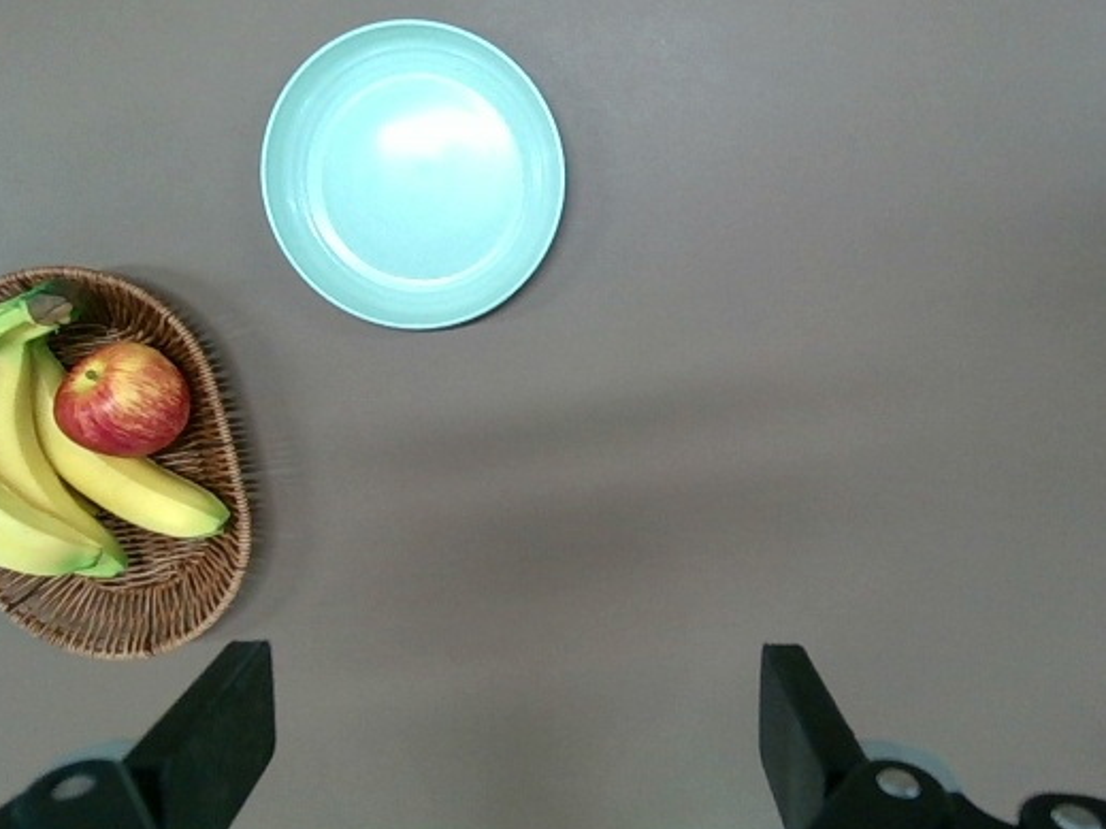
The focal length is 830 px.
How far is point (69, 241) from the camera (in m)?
0.57
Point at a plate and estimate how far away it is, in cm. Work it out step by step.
Pixel: (410, 148)
Opposite edges: (413, 20), (413, 327)
Apparent size = 327 - 20 = 307 px
True size ≈ 19.8 cm
Distance = focal length × true size / apparent size = 830 × 19.8 / 307 = 53.5 cm
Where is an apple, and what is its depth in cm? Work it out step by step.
Pixel: (122, 403)
Opposite edges: (81, 359), (165, 444)
Apparent size = √((165 - 81)² + (444 - 359)²) = 120 px
True size ≈ 7.4 cm
Distance = focal length × true size / apparent size = 830 × 7.4 / 120 = 51.2 cm
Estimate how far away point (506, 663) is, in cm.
61.1
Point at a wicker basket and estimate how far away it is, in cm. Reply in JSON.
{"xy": [177, 584], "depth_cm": 59.3}
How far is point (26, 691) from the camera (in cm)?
62.1
